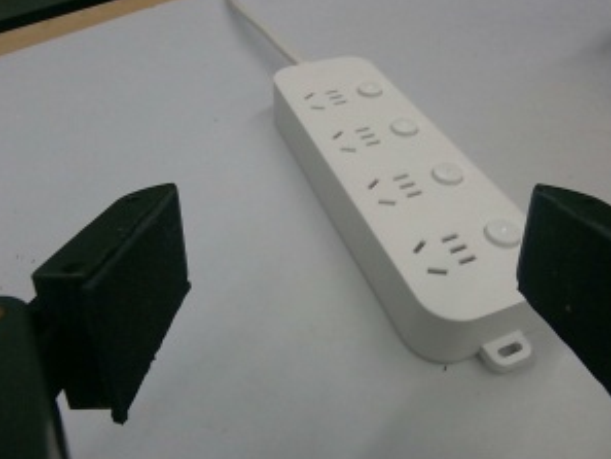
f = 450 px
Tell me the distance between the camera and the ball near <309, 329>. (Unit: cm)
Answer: I don't see the ball anywhere in the frame.
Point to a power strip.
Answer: <406, 194>
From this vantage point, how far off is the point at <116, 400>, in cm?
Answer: 7.6cm
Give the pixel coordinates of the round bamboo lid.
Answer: The camera can't see the round bamboo lid from here.
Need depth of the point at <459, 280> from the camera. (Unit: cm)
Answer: 16.9cm
